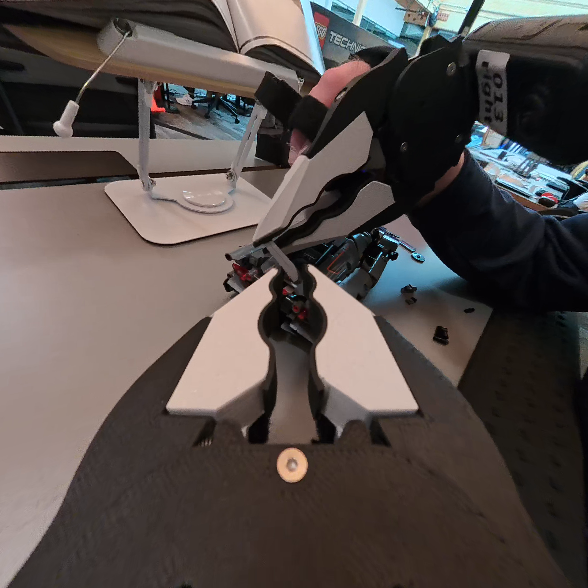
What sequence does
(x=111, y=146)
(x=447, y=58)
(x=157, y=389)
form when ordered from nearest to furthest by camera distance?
(x=157, y=389)
(x=447, y=58)
(x=111, y=146)

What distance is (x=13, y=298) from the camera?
8.01 inches

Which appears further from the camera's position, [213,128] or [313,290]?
[213,128]

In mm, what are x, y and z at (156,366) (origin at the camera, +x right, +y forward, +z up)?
(-41, 74, -22)

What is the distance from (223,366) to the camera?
7.5 centimetres

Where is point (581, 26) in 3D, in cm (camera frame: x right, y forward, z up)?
(10.7, 9.2, 10.0)

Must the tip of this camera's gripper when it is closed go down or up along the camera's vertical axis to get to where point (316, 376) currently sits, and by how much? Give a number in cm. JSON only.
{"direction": "down", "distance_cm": 4.0}

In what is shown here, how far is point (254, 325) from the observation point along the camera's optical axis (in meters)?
0.090

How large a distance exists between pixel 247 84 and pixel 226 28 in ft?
0.169

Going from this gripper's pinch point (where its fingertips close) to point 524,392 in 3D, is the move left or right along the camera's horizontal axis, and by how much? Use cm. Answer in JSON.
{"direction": "right", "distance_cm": 22.5}

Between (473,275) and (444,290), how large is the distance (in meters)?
0.044

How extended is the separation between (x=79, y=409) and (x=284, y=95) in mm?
278

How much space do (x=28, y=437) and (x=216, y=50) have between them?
0.334m

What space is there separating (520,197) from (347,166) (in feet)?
5.518

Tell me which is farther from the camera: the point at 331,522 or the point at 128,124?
the point at 128,124

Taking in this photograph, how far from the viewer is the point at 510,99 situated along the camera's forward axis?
0.397 feet

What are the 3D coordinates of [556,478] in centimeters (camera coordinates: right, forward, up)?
(19.8, 18.6, -13.9)

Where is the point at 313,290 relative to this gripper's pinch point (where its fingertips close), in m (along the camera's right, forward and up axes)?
(0.009, -0.040, -0.014)

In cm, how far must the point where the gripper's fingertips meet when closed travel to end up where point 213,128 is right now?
361.6

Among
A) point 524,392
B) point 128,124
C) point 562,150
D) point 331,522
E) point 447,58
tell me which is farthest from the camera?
point 128,124

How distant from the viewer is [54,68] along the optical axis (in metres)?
0.826

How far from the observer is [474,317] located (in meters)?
0.343

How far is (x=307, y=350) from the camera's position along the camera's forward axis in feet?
0.782

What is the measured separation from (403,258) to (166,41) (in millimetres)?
386

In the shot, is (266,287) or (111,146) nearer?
(266,287)

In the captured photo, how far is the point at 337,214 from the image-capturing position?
0.566 ft

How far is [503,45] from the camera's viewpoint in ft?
0.386
